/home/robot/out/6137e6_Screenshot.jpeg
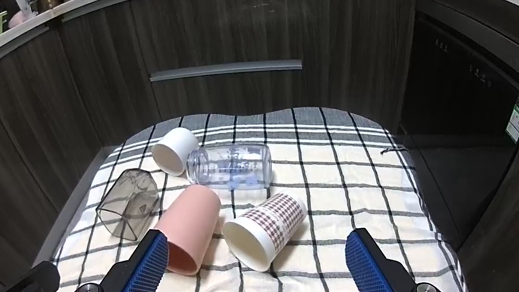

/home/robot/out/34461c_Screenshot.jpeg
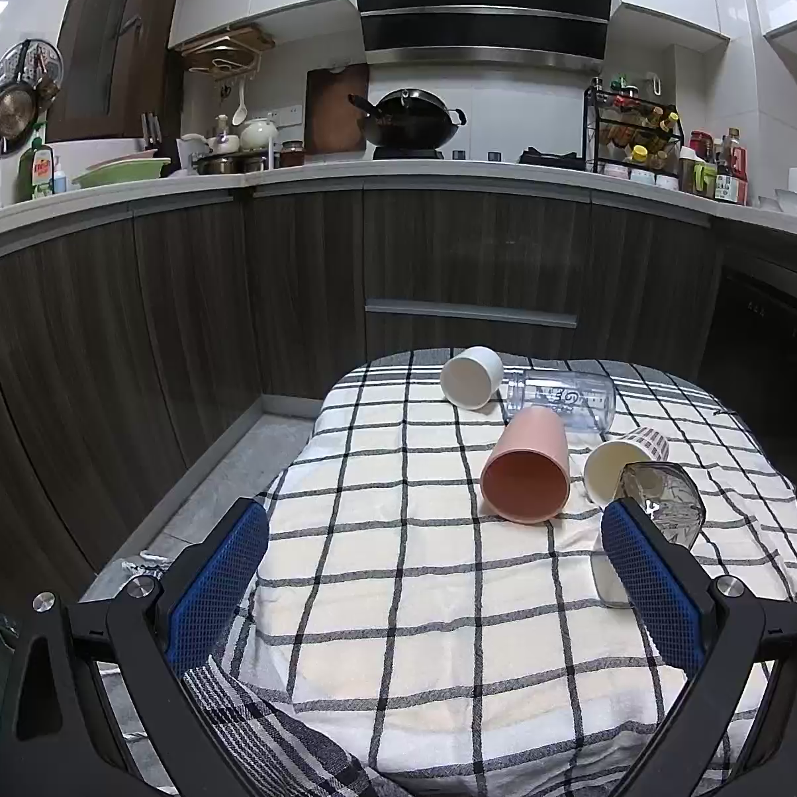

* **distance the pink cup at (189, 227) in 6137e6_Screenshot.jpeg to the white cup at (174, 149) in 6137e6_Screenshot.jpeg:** 170 millimeters
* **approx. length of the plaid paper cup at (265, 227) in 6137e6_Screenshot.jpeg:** 104 millimeters
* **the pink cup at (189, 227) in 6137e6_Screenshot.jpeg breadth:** 69 millimeters
